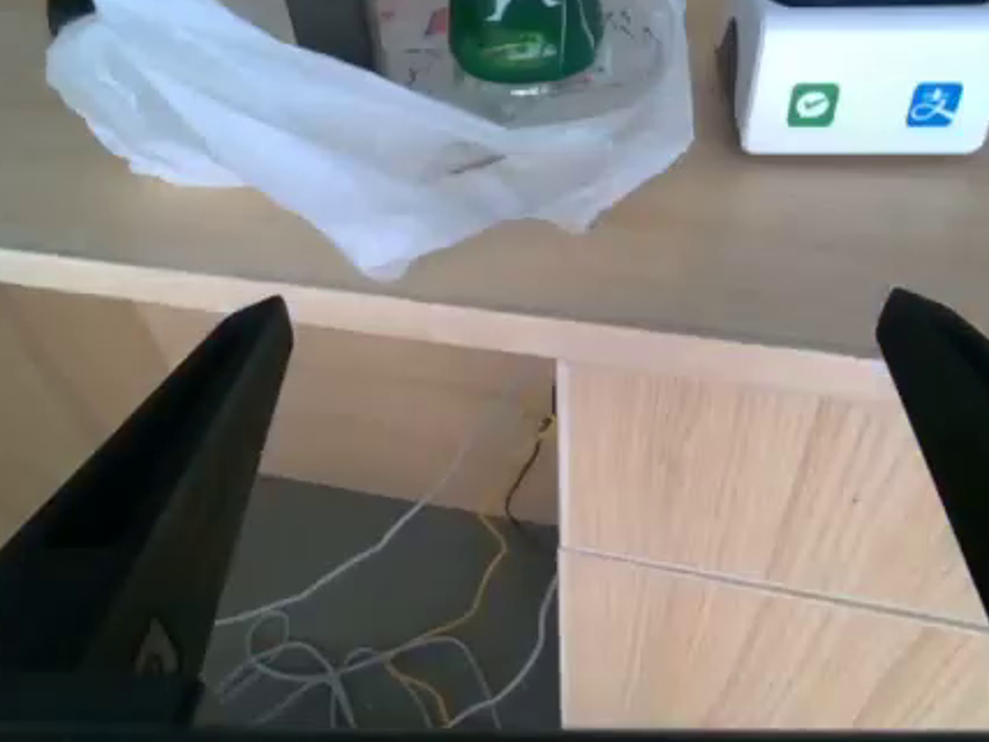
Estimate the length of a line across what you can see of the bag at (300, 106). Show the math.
Actual size ≈ 22.6 cm
Opposite edges: (70, 106), (689, 106)
Apparent size = 689 − 70 = 619 px
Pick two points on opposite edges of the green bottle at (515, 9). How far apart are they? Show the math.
Actual size ≈ 6.5 cm
Opposite edges: (451, 9), (599, 9)
Apparent size = 599 − 451 = 148 px
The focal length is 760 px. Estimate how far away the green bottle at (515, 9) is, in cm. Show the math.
Distance from the camera = focal length × actual size ÷ apparent size = 760 × 6.5 ÷ 148 = 33.4 cm
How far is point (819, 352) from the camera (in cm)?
24.6
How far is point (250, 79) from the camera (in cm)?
22.0
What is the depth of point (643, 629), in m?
0.405
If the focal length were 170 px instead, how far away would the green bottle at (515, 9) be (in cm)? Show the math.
Distance from the camera = focal length × actual size ÷ apparent size = 170 × 6.5 ÷ 148 = 7.5 cm
